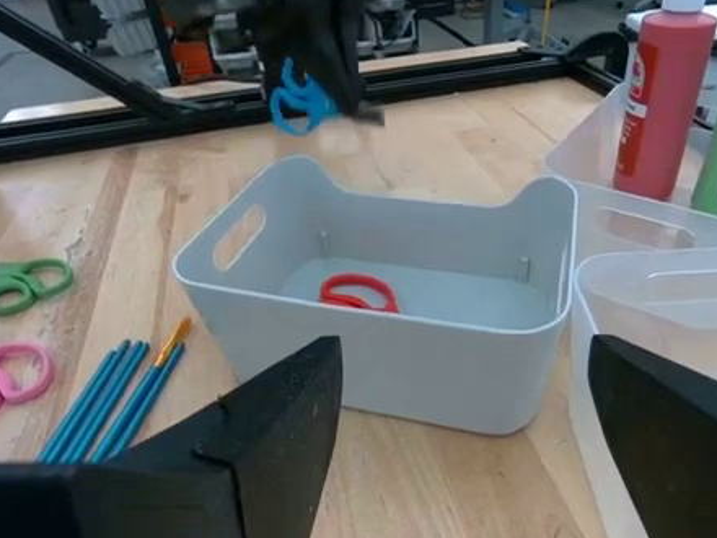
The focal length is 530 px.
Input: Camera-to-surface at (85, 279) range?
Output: About 40.8 centimeters
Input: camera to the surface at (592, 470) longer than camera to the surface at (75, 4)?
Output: Nope
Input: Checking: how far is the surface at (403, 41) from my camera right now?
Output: About 209.4 centimeters
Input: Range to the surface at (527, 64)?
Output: About 66.3 centimeters
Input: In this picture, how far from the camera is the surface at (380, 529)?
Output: About 23.2 centimeters
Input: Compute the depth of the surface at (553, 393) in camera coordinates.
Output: About 27.7 centimeters
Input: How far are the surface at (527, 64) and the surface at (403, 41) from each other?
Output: About 156.9 centimeters
